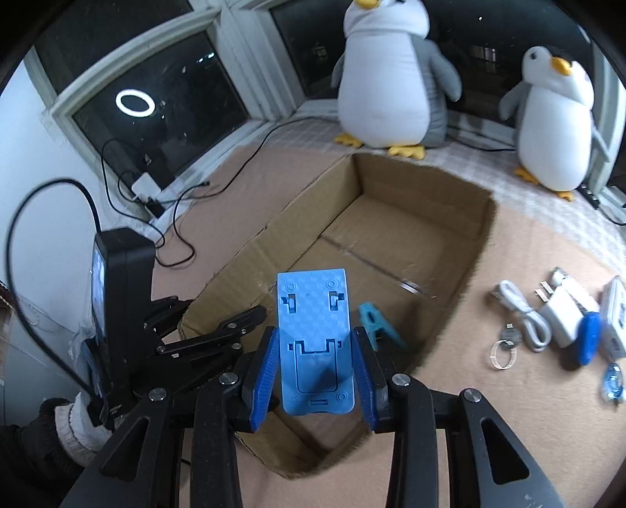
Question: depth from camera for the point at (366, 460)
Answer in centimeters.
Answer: 14.2

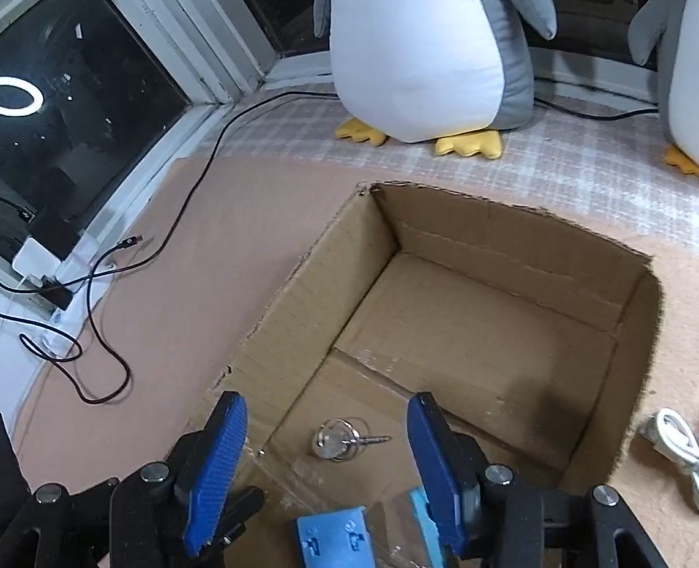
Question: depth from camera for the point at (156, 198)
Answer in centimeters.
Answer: 44.0

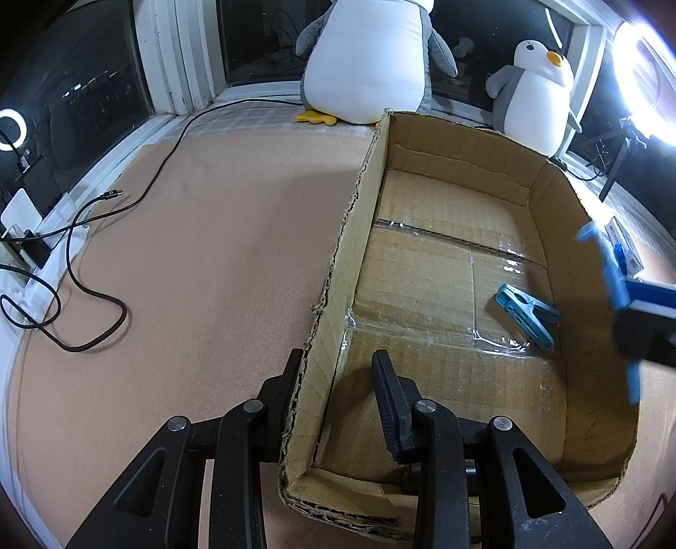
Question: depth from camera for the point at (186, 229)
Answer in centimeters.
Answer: 18.7

